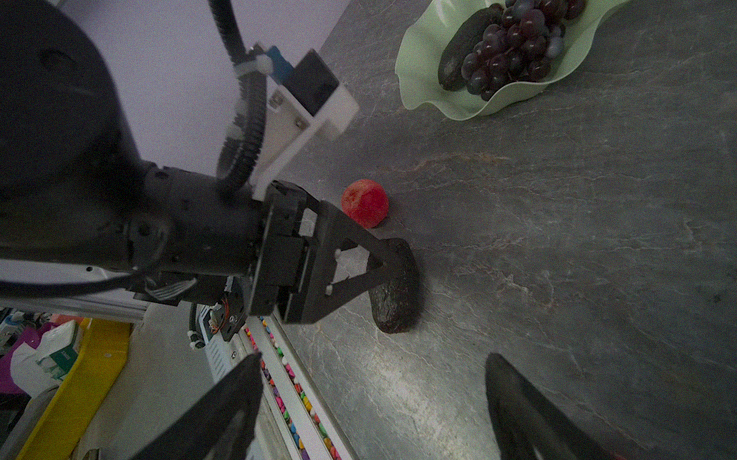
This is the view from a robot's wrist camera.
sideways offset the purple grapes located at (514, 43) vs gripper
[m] With respect to the gripper tips, the lateral displacement of the purple grapes located at (514, 43) is 0.135 meters right.
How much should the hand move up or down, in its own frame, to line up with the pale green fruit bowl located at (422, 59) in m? Measured in the wrist cam image, the pale green fruit bowl located at (422, 59)'s vertical distance from the end effector's aim line is 0.113 meters up.
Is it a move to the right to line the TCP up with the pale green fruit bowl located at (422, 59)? Yes.
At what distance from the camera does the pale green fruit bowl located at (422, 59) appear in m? The pale green fruit bowl located at (422, 59) is at a depth of 0.334 meters.
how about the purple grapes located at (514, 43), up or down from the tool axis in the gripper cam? To point right at the purple grapes located at (514, 43), the image-frame shift for the gripper is up.
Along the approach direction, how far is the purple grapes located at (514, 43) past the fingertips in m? Looking down the gripper's axis, the fingertips are behind the purple grapes located at (514, 43) by 0.221 meters.
